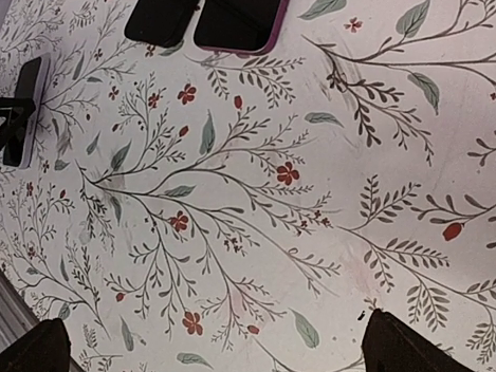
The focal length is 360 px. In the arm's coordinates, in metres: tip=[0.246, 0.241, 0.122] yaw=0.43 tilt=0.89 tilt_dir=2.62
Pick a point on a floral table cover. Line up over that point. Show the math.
Floral table cover: at (215, 212)
Going straight down, the gripper lands at: (335, 290)
Offset right in the image ~ -0.079 m
Offset up in the image ~ 0.051 m
Image right, in the arm's axes = (cos(yaw), sin(yaw)) = (cos(0.43), sin(0.43)) = (0.909, 0.417)
Image up, in the arm's axes = (-sin(yaw), cos(yaw)) = (-0.417, 0.909)
Move = offset right * image right + offset up * image up = -0.079 * (0.909, 0.417) + 0.051 * (-0.417, 0.909) = (-0.093, 0.013) m
Target = tip + move = (0.246, 0.241) + (-0.093, 0.013) = (0.153, 0.254) m
Length of the move = sqrt((-0.093)**2 + 0.013**2) = 0.094 m
Lined up before moving (within 0.02 m)? 0.094 >= 0.02, so no
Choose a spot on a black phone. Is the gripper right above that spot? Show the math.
Black phone: at (245, 5)
Going straight down, the gripper lands at: (335, 290)
Offset right in the image ~ -0.040 m
Offset up in the image ~ 0.192 m
Image right, in the arm's axes = (cos(yaw), sin(yaw)) = (cos(0.43), sin(0.43)) = (0.909, 0.417)
Image up, in the arm's axes = (-sin(yaw), cos(yaw)) = (-0.417, 0.909)
Move = offset right * image right + offset up * image up = -0.040 * (0.909, 0.417) + 0.192 * (-0.417, 0.909) = (-0.116, 0.158) m
Target = tip + move = (0.246, 0.241) + (-0.116, 0.158) = (0.130, 0.399) m
Length of the move = sqrt((-0.116)**2 + 0.158**2) = 0.196 m
Lined up (within 0.02 m)? 0.196 >= 0.02, so no
